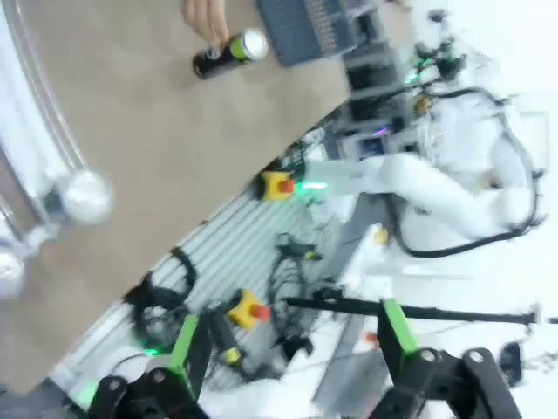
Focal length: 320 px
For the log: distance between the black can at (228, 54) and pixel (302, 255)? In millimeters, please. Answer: 699
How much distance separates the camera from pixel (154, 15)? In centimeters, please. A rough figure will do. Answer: 45
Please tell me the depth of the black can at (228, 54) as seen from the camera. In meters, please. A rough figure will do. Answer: 0.48
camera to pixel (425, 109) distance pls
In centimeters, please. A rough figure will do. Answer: 238
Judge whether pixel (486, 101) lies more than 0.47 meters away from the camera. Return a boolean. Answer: true
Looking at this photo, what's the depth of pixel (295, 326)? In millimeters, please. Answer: 963
